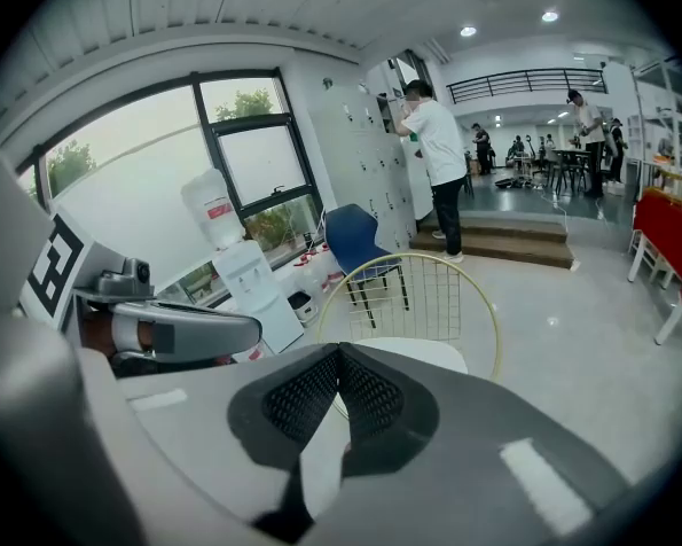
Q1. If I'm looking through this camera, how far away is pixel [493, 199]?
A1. 2.01 m

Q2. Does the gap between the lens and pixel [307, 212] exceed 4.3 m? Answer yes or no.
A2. no

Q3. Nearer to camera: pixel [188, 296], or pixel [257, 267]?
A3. pixel [257, 267]

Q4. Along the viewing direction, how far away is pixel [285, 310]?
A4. 1.22 m

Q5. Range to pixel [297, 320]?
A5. 1.30 m

